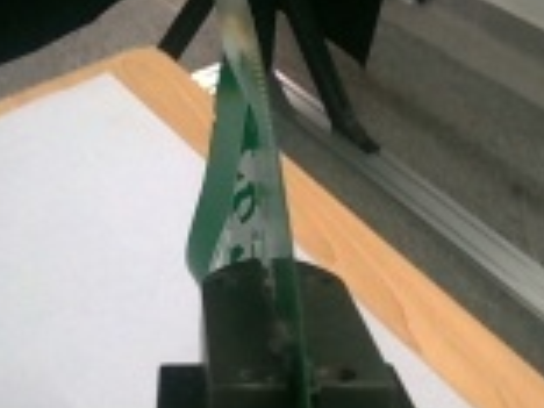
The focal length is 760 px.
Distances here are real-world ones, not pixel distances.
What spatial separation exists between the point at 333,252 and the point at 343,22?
1049mm

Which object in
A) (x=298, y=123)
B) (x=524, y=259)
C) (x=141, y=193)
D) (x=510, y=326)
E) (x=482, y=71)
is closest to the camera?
(x=141, y=193)

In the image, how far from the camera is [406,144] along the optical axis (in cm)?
155.7

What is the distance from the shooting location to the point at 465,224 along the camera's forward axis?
140.9cm

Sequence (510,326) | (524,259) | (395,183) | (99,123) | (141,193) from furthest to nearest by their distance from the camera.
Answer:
(395,183) > (524,259) > (510,326) > (99,123) > (141,193)

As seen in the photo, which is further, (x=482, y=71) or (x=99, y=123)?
(x=482, y=71)

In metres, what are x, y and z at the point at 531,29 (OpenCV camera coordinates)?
(0.559, -0.374, 1.752)

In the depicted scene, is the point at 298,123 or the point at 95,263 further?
the point at 298,123

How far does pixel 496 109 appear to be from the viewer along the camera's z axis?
5.392 feet

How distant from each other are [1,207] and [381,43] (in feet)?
4.624

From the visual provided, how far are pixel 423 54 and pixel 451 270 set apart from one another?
628 millimetres

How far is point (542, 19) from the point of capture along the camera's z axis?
1730mm

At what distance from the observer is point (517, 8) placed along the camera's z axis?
1.766 metres

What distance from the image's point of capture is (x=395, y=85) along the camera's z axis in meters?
1.688

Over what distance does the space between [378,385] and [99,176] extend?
1.545ft

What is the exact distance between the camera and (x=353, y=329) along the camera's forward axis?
9.1 cm

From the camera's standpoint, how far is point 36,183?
519mm

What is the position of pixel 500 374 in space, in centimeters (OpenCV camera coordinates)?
(13.4, 10.2, 45.4)

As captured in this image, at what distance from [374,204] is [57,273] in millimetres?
1019

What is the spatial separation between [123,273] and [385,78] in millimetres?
1319

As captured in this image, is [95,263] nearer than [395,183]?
Yes

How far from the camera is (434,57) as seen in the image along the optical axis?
176.4 centimetres

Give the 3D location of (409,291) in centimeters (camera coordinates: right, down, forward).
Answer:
(8.8, 5.7, 49.6)
